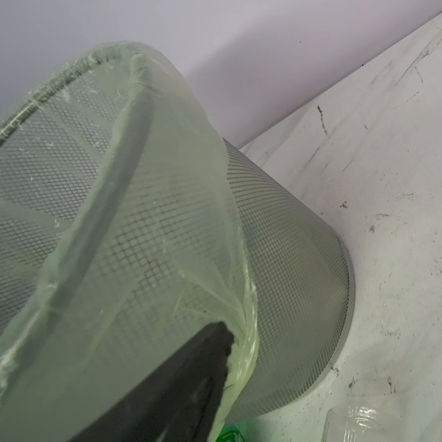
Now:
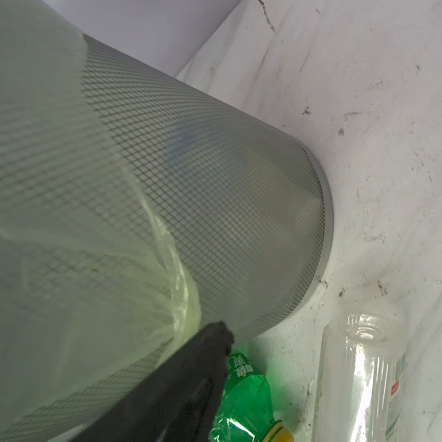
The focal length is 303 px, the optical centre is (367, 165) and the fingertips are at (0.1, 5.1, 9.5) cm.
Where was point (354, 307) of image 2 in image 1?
[362, 401]
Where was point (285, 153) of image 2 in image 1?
[325, 240]
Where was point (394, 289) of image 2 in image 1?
[403, 388]
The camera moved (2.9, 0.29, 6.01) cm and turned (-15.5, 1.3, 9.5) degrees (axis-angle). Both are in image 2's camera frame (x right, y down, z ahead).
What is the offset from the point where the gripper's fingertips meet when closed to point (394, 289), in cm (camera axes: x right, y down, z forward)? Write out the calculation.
Match in image 1: (403, 388)
Lens distortion: small, but non-square pixels can throw off triangulation
Depth ≈ 27.9 cm
Right of the camera ≈ 2.5 cm
Down from the camera ≈ 10.6 cm
Offset = (right, down, depth) - fingertips = (2.5, 10.6, 27.9) - (0.1, 5.1, 9.5) = (2.4, 5.5, 18.4) cm
Would the fingertips close on that exact spot? no
